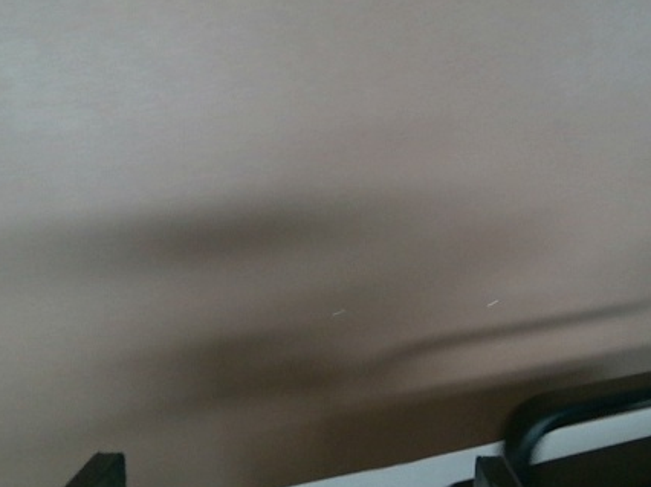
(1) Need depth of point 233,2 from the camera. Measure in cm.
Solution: 28.7 cm.
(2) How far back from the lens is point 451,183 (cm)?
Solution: 33.5 cm.
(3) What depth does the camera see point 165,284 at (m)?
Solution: 0.301 m.
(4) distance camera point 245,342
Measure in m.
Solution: 0.318 m.
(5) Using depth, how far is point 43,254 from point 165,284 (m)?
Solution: 0.058 m.
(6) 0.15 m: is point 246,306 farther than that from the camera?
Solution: Yes.
